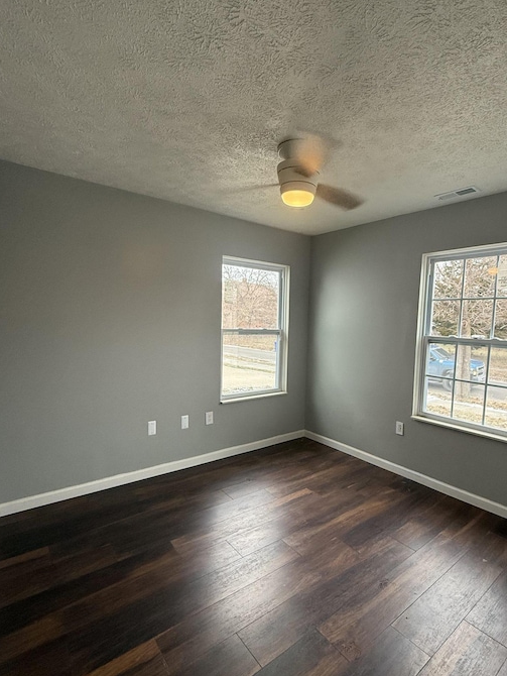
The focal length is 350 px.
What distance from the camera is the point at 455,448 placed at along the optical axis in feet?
9.38

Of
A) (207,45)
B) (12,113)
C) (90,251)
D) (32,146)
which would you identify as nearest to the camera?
(207,45)

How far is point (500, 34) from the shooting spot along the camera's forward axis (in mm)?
1216

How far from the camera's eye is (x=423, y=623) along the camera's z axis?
164 centimetres

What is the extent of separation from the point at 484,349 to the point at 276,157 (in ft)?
7.19

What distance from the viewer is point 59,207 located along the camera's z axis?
9.22ft

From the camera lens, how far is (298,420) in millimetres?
4348

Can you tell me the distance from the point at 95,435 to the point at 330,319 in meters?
2.63

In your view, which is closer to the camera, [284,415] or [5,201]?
[5,201]

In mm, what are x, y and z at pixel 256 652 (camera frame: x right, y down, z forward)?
(20, 1407, 1522)

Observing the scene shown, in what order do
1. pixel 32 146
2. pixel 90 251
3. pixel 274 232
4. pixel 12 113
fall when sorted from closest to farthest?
pixel 12 113
pixel 32 146
pixel 90 251
pixel 274 232

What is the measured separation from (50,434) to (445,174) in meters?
3.45

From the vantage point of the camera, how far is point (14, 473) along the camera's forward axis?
8.87ft

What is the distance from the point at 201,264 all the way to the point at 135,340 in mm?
941

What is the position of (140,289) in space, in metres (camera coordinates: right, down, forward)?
(-0.96, -0.41, 3.17)

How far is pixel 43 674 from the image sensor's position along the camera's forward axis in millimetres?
1475

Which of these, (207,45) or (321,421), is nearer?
(207,45)

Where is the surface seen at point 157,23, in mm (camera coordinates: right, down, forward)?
(-324, -1091, 1311)

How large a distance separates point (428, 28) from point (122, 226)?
2.49 meters

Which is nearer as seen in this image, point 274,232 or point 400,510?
point 400,510

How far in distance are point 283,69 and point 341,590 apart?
254 centimetres

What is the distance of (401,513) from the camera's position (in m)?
2.62

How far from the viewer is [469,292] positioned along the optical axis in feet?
9.41
